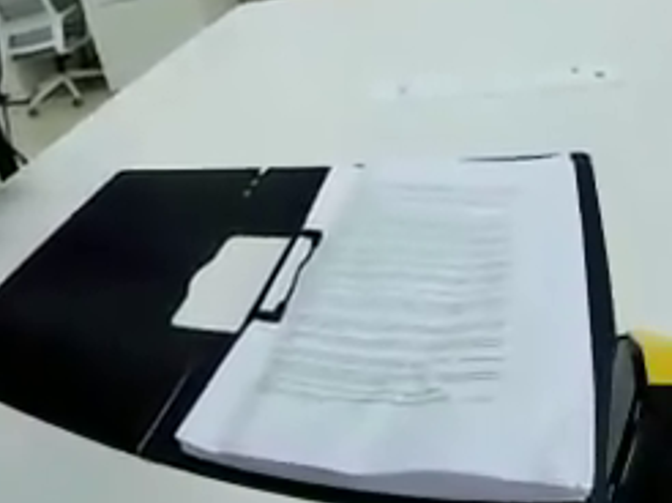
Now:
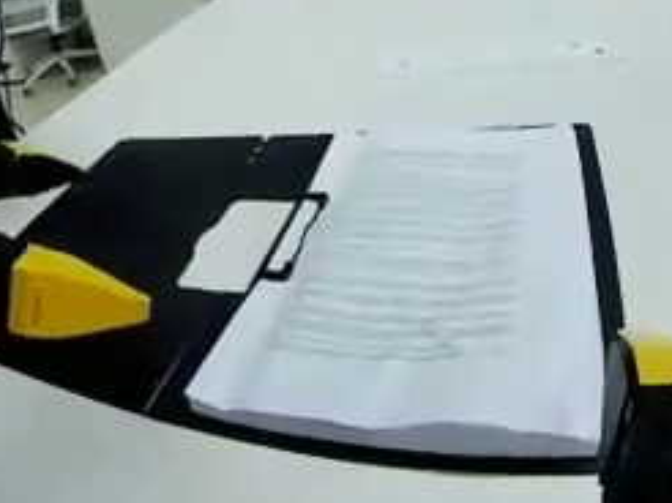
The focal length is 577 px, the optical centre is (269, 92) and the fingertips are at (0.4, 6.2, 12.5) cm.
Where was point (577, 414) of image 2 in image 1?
[564, 465]
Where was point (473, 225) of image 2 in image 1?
[466, 264]
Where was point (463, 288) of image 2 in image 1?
[453, 330]
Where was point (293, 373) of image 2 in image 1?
[282, 416]
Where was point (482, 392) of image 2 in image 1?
[469, 439]
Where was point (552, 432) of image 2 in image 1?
[540, 480]
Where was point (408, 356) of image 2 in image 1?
[396, 400]
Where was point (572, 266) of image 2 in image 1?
[565, 306]
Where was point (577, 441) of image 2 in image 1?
[566, 489]
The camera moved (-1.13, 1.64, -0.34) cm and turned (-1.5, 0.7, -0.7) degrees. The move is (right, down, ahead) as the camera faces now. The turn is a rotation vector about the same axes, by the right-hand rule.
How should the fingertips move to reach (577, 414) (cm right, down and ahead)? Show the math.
Match in image 1: (564, 465)
Lens distortion: too large to triangulate
Depth by eye: about 20.7 cm
Right of the camera: about 14.2 cm
Down from the camera: about 14.8 cm
From the fingertips = (right, down, depth) - fingertips = (14.2, 14.8, 20.7) - (0.4, 6.2, 12.5) = (13.8, 8.6, 8.2) cm
Between the fingers? no
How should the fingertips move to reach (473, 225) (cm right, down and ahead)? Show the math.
Match in image 1: (466, 264)
Lens distortion: too large to triangulate
Depth by eye: about 35.9 cm
Right of the camera: about 13.6 cm
Down from the camera: about 8.8 cm
From the fingertips = (right, down, depth) - fingertips = (13.6, 8.8, 35.9) - (0.4, 6.2, 12.5) = (13.2, 2.6, 23.4) cm
Between the fingers? no
